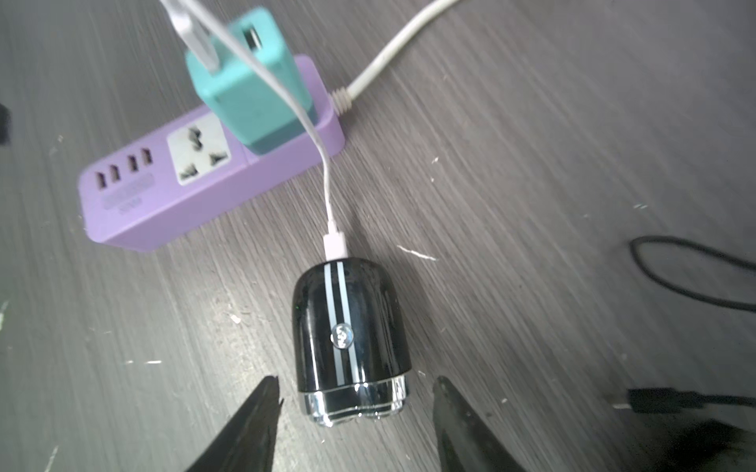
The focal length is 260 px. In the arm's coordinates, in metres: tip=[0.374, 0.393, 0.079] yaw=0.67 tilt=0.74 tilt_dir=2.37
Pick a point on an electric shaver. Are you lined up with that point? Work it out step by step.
Electric shaver: pixel (351, 331)
Spot straight below the gripper: (373, 375)
Offset right in the image ≈ -0.010 m
Offset up in the image ≈ 0.017 m
Image right, in the arm's axes = (cos(yaw), sin(yaw)) = (cos(0.67), sin(0.67)) = (0.784, 0.621)
Image up, in the arm's axes = (-sin(yaw), cos(yaw)) = (-0.621, 0.784)
Move = offset right · image right + offset up · image up = -0.010 · (0.784, 0.621) + 0.017 · (-0.621, 0.784) = (-0.018, 0.007) m
New position = tip + move = (0.374, 0.393) + (-0.018, 0.007) = (0.356, 0.400) m
Length of the move = √((-0.018)² + 0.007²) = 0.019 m
Lined up (within 0.02 m)? 0.019 < 0.02, so yes
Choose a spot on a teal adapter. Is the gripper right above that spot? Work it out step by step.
Teal adapter: pixel (249, 90)
Spot straight below the gripper: (373, 375)
Offset right in the image ≈ -0.048 m
Offset up in the image ≈ 0.107 m
Image right, in the arm's axes = (cos(yaw), sin(yaw)) = (cos(0.67), sin(0.67)) = (0.784, 0.621)
Image up, in the arm's axes = (-sin(yaw), cos(yaw)) = (-0.621, 0.784)
Move = offset right · image right + offset up · image up = -0.048 · (0.784, 0.621) + 0.107 · (-0.621, 0.784) = (-0.104, 0.054) m
New position = tip + move = (0.374, 0.393) + (-0.104, 0.054) = (0.270, 0.447) m
Length of the move = √((-0.104)² + 0.054²) = 0.117 m
Lined up (within 0.02 m)? 0.117 ≥ 0.02, so no
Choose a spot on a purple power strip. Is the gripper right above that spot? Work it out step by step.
Purple power strip: pixel (196, 192)
Spot straight below the gripper: (373, 375)
Offset right in the image ≈ -0.100 m
Offset up in the image ≈ 0.085 m
Image right, in the arm's axes = (cos(yaw), sin(yaw)) = (cos(0.67), sin(0.67)) = (0.784, 0.621)
Image up, in the arm's axes = (-sin(yaw), cos(yaw)) = (-0.621, 0.784)
Move = offset right · image right + offset up · image up = -0.100 · (0.784, 0.621) + 0.085 · (-0.621, 0.784) = (-0.131, 0.005) m
New position = tip + move = (0.374, 0.393) + (-0.131, 0.005) = (0.243, 0.398) m
Length of the move = √((-0.131)² + 0.005²) = 0.131 m
Lined up (within 0.02 m)? 0.131 ≥ 0.02, so no
